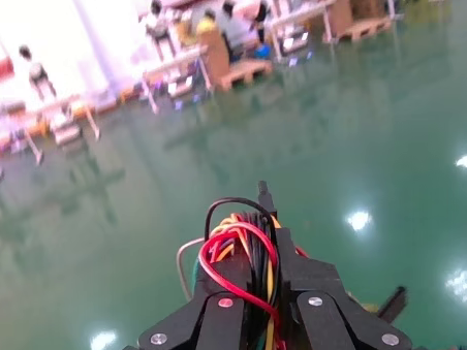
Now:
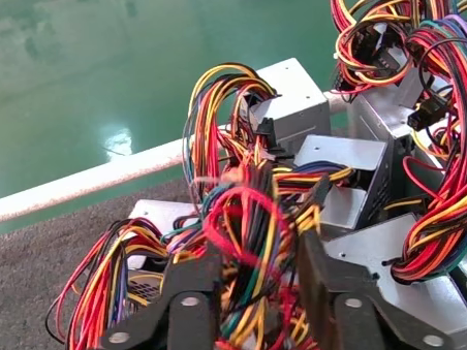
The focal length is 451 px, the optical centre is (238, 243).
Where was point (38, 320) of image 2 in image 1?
out of view
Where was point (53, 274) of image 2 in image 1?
out of view
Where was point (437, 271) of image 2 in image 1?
out of view
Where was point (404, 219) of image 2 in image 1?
out of view
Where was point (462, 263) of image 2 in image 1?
out of view
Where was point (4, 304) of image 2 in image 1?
out of view
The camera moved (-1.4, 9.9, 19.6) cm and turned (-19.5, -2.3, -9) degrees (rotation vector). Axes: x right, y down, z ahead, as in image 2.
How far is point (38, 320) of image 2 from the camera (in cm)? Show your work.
Same point in image 1: out of view, so can't triangulate
Estimated depth ≈ 47.6 cm
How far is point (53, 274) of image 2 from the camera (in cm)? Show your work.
Same point in image 1: out of view, so can't triangulate
Estimated depth ≈ 50.9 cm
